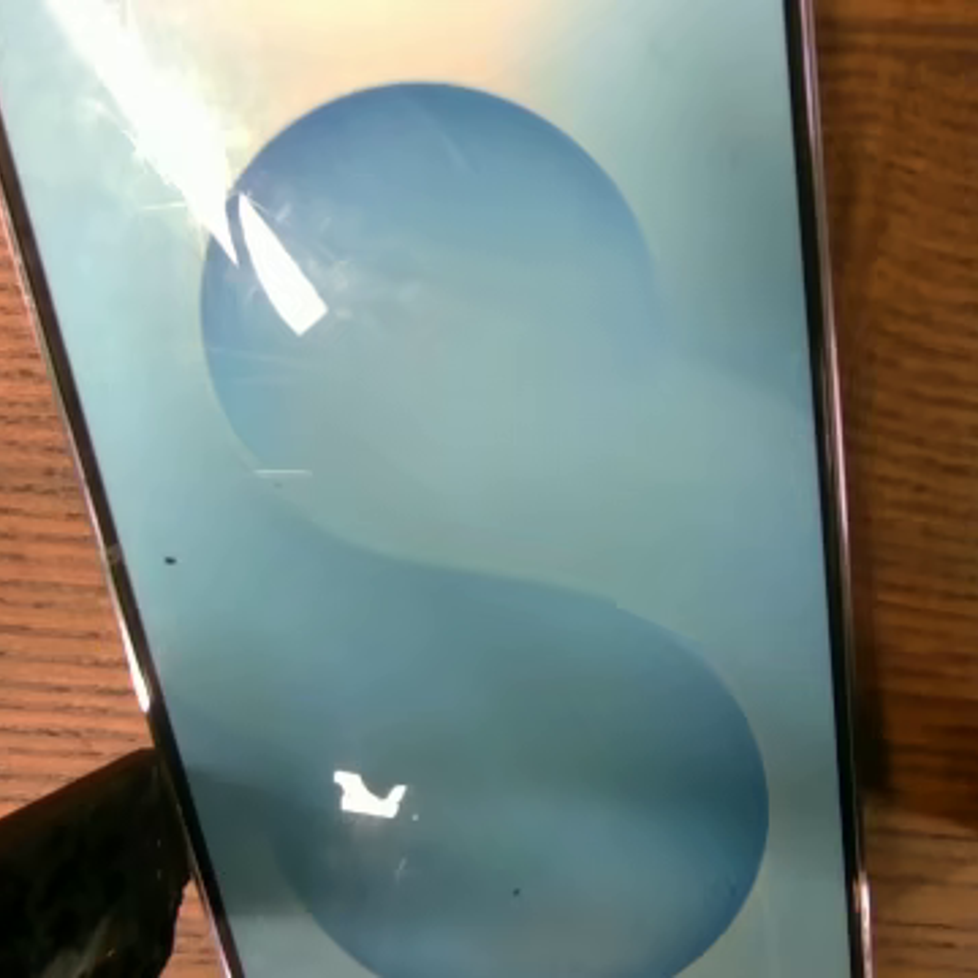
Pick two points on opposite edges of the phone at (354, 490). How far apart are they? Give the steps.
Actual span: about 7.6 cm
Edges: (92, 505), (837, 463)
Apparent span = sqrt((837 - 92)^2 + (505 - 463)^2) = 746 px
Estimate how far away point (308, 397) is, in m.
0.085
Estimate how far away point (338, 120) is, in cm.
7.9
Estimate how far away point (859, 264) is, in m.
0.085
